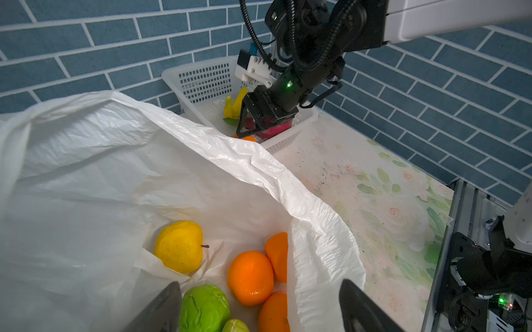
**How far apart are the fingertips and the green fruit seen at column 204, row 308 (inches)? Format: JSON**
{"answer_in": 7.5}

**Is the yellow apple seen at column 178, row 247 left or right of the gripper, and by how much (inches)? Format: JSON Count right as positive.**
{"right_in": -4.7}

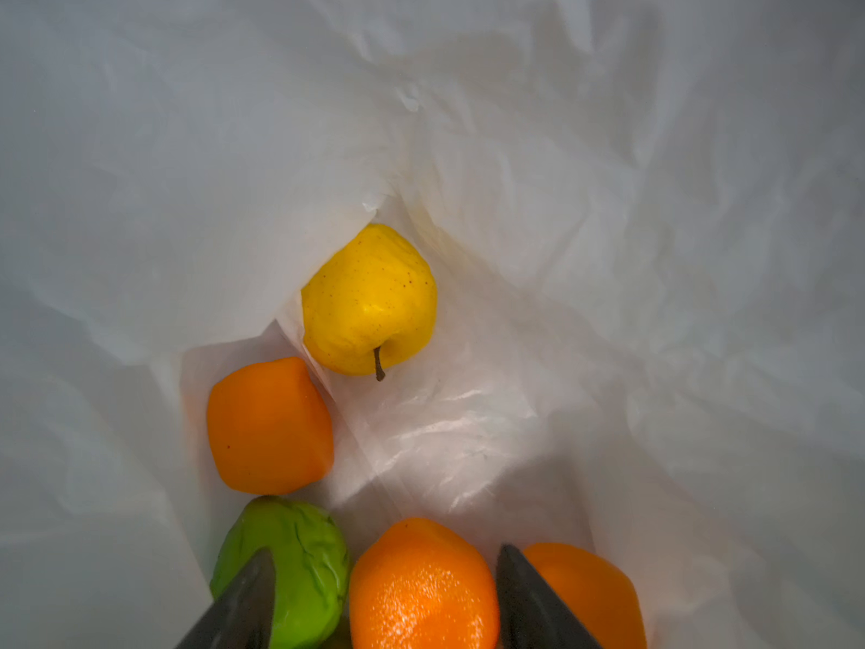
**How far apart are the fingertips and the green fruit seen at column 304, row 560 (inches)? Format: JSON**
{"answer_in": 3.8}

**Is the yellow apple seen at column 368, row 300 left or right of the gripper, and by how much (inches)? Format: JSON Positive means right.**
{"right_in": -0.2}

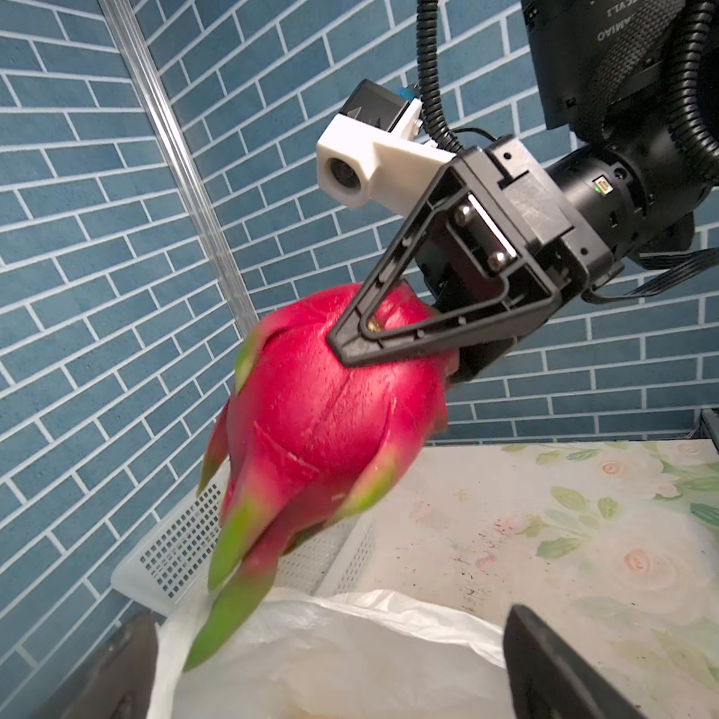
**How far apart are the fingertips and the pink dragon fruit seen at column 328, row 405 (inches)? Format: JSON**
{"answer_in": 2.5}

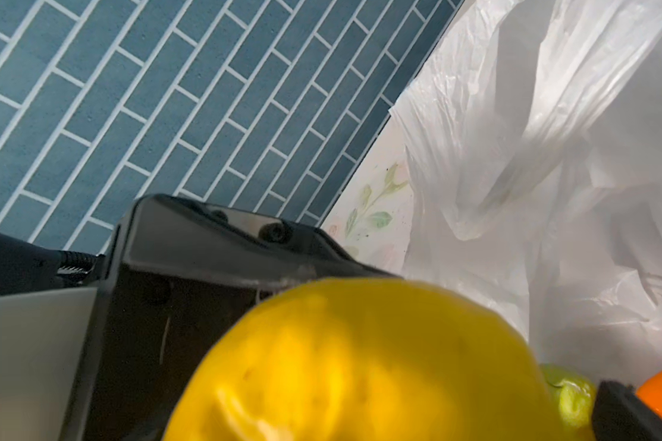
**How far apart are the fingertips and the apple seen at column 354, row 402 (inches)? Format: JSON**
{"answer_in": 1.4}

